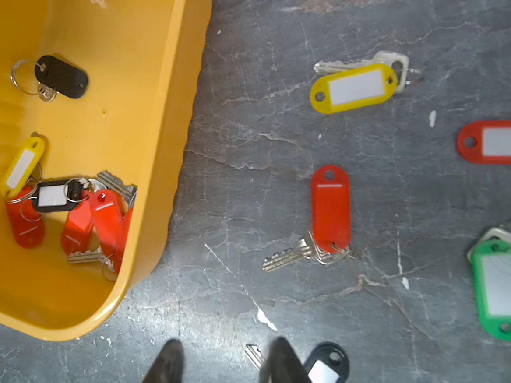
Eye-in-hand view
### In a mirrored, selfie-style preview of this shot, which way from the black-tagged key @ (52, 196) is the red-tagged key @ (490, 141): left or right?
left

### If each half of the frame held a separate inventory, which half's inventory, left or right, would contain the red-tagged key @ (490, 141)?
right

### Would shifting the yellow-tagged key @ (364, 86) to the left, in the camera's view, reduce its clearance from the black-tagged key @ (52, 196)?
yes

### Suppose the yellow-tagged key @ (364, 86) gets towed away from the black tag @ (67, 79). Which side of the yellow-tagged key @ (364, 86) is at the back, right or left?
left

